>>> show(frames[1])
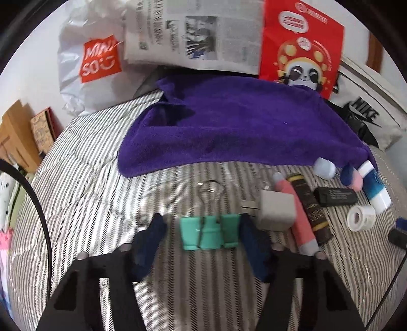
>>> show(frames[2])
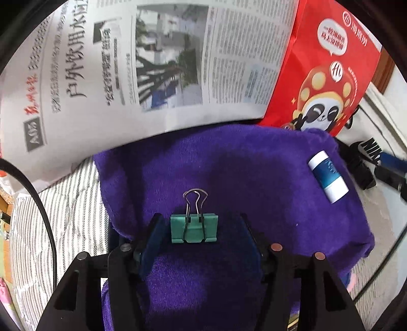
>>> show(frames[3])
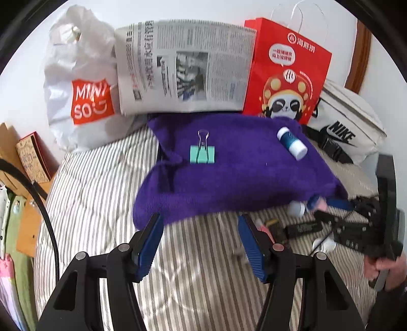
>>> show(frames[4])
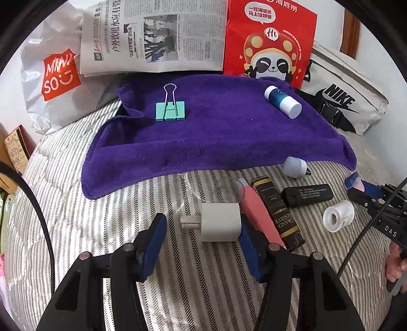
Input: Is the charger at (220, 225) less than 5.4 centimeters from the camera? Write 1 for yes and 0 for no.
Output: 0
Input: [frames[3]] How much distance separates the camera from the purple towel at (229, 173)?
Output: about 25.5 centimeters
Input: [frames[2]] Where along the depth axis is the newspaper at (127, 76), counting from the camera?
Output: about 9.6 centimeters
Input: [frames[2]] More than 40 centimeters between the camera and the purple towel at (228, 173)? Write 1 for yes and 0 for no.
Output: 0
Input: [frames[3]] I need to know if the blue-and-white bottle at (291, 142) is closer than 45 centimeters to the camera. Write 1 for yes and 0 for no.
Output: 1
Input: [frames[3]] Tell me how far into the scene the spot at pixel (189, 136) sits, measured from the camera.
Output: about 30.7 centimeters
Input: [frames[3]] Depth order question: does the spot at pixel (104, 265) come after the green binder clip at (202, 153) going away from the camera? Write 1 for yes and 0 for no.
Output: 0
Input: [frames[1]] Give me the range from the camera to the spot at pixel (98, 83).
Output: about 20.5 centimeters
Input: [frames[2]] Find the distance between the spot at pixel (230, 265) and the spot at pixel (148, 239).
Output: about 8.6 centimeters
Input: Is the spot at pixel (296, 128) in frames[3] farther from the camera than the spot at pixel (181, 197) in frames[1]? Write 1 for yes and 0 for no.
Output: 1
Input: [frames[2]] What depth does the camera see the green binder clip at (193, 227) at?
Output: about 12.8 centimeters
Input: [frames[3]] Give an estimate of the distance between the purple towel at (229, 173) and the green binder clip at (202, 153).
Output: about 5.6 centimeters
